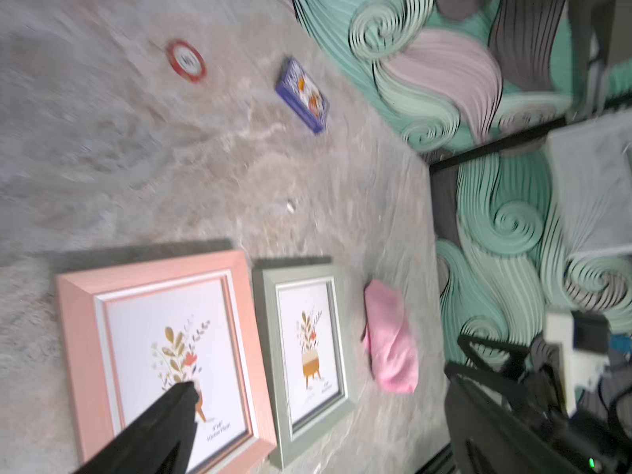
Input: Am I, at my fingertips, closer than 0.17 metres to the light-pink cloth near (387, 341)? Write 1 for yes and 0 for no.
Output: 0
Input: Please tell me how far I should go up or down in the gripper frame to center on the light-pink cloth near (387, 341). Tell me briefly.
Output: Move 25.0 centimetres down.
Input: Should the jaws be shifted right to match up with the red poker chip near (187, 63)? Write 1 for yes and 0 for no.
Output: 0
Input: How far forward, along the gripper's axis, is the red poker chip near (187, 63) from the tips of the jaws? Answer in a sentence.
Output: Depth-wise, along the approach, the red poker chip near (187, 63) lies in front of the fingers by 27.0 centimetres.
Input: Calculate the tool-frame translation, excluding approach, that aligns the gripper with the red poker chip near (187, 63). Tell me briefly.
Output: Move the gripper 14.3 centimetres left and 11.7 centimetres up.
